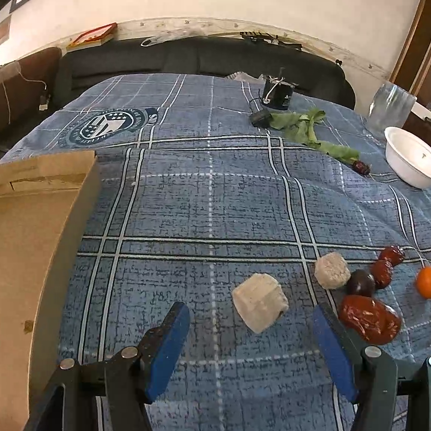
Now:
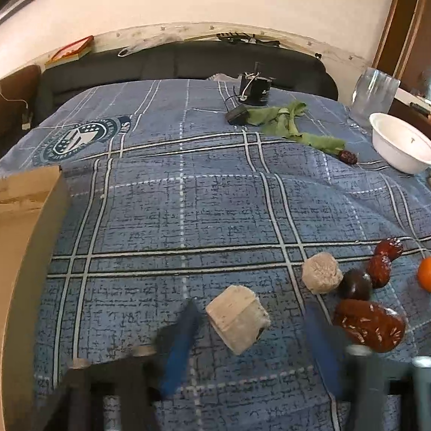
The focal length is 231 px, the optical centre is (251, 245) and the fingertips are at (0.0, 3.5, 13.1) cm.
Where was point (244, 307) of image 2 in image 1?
[268, 292]
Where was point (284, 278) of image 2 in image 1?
[299, 272]
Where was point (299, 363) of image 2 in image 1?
[308, 346]
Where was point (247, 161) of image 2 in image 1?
[269, 163]
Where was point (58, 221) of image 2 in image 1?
[92, 203]
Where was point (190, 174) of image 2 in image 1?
[219, 171]
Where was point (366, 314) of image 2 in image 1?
[368, 309]
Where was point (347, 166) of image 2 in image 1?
[360, 176]
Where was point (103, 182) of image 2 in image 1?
[135, 170]
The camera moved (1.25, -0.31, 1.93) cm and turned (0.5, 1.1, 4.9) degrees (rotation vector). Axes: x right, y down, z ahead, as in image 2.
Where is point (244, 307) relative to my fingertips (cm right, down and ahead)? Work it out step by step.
In image 1: (268, 292)
Lens distortion: small
With the camera's turn undone = (268, 292) rotated by (-0.5, -1.1, -4.9) degrees = (268, 293)
Disparity in x = 268 - 244 = 24 px
Pixels from centre = 268 - 251 = 17 px
Depth = (focal length * move right - pixels from centre * move ahead) / disparity = (231 * 1.25 - 17 * 1.93) / 24 = (288.75 - 32.81) / 24 = 255.94 / 24 = 10.7 cm
Right of the camera = (x - centre x) * depth / focal length = (244 - 251) * 10.7 / 231 = -0.3 cm
Down from the camera = (y - centre y) * depth / focal length = (307 - 245) * 10.7 / 231 = 2.9 cm
Offset = (right, down, depth) - fingertips = (-0.3, 2.9, 10.7) - (0.0, 3.5, 13.1) = (-0.3, -0.6, -2.4) cm
Between the fingers? maybe
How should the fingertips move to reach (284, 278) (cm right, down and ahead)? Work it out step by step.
In image 1: (299, 272)
Lens distortion: small
With the camera's turn undone = (299, 272) rotated by (-0.5, -1.1, -4.9) degrees = (297, 270)
Disparity in x = 297 - 284 = 13 px
Pixels from centre = 297 - 251 = 46 px
Depth = (focal length * move right - pixels from centre * move ahead) / disparity = (231 * 1.25 - 46 * 1.93) / 13 = (288.75 - 88.78) / 13 = 199.97 / 13 = 15.4 cm
Right of the camera = (x - centre x) * depth / focal length = (284 - 251) * 15.4 / 231 = 2.2 cm
Down from the camera = (y - centre y) * depth / focal length = (278 - 245) * 15.4 / 231 = 2.2 cm
Offset = (right, down, depth) - fingertips = (2.2, 2.2, 15.4) - (0.0, 3.5, 13.1) = (2.2, -1.3, 2.3) cm
Between the fingers? no
